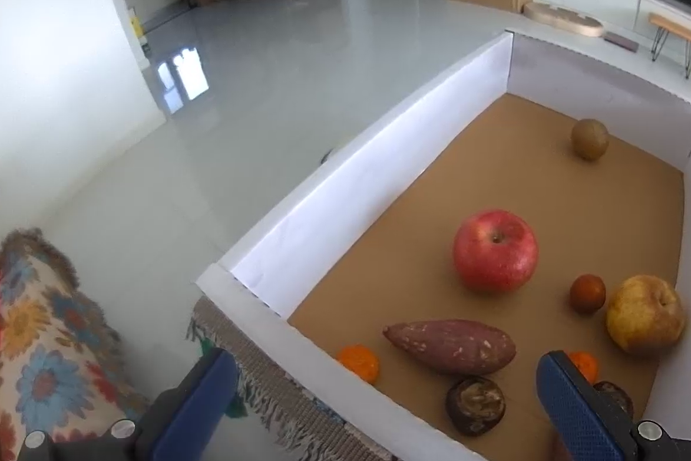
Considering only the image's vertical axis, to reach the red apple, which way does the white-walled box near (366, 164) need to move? Down.
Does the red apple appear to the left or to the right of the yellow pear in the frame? Left.
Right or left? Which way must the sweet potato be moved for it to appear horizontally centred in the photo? Left.
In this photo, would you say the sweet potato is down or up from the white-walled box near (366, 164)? Down.
